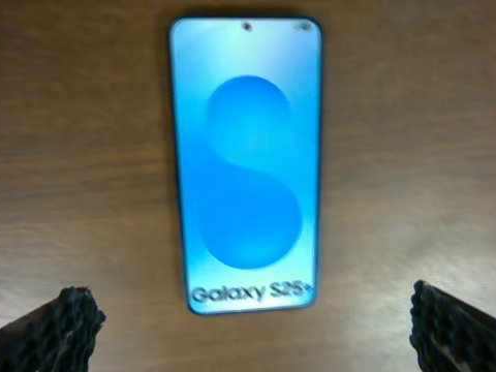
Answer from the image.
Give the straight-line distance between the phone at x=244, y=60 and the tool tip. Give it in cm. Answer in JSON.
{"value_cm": 11.7}

